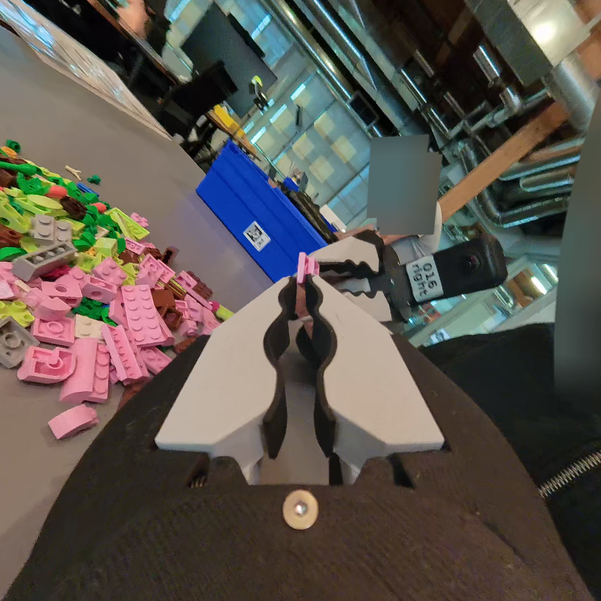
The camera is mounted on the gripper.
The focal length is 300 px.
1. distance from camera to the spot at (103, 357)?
14.8 centimetres
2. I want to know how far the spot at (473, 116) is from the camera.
349.8 centimetres
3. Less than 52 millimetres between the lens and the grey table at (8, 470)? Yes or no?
no
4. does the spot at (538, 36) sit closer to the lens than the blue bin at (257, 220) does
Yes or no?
no
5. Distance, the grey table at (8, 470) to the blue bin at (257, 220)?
44.2 centimetres
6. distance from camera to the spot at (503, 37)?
216.0 centimetres
